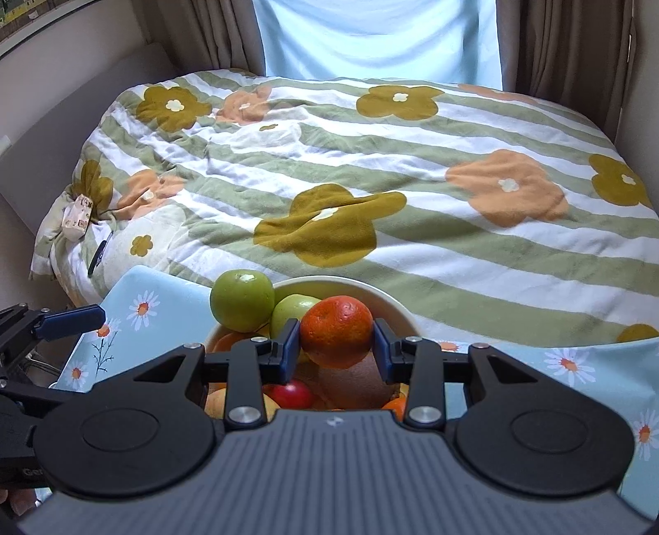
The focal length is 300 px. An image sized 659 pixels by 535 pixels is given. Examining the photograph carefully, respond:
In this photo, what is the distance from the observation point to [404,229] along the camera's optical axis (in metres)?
0.556

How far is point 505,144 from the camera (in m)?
0.690

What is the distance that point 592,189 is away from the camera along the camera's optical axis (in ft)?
1.817

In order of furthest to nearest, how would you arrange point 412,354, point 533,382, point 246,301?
point 246,301 > point 412,354 > point 533,382

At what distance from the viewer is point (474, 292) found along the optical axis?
18.48 inches

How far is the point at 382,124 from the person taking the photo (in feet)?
2.692

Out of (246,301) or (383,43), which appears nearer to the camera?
(246,301)

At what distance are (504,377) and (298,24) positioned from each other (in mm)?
1587

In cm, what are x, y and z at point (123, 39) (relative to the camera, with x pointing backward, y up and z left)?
(-100.4, 110.4, 108.3)

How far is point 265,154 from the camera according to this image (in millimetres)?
838

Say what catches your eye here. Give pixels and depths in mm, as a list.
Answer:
- tangerine (337, 331): 128 mm
- bowl (391, 305): 244 mm
- light-blue daisy cloth (161, 305): 328 mm

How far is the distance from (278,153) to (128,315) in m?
0.628

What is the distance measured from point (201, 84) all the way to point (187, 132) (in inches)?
15.20

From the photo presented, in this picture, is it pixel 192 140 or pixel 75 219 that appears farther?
pixel 192 140

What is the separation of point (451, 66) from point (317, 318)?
141.7cm

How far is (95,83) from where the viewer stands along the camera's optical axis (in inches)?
35.03

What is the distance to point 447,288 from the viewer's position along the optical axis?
485 mm

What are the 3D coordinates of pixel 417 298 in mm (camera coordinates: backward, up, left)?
(-484, -75, -138)
